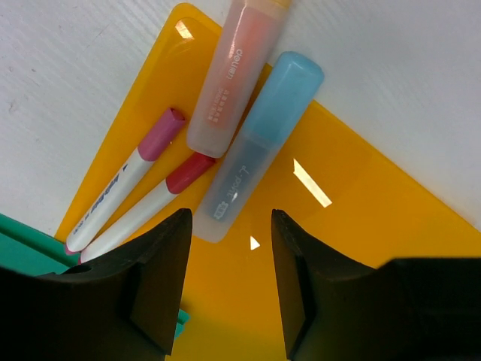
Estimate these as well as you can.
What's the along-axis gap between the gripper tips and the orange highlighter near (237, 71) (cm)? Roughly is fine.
4 cm in the pointing direction.

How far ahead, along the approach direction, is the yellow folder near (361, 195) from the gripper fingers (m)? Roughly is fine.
Still 0.03 m.

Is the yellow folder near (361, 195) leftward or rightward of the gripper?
right

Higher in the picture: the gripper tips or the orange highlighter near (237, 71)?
The orange highlighter near (237, 71) is higher in the picture.

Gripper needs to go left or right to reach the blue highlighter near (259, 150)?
Right, I think.

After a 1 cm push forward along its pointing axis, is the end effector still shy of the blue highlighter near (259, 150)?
yes

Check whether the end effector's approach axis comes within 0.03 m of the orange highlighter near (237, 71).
no

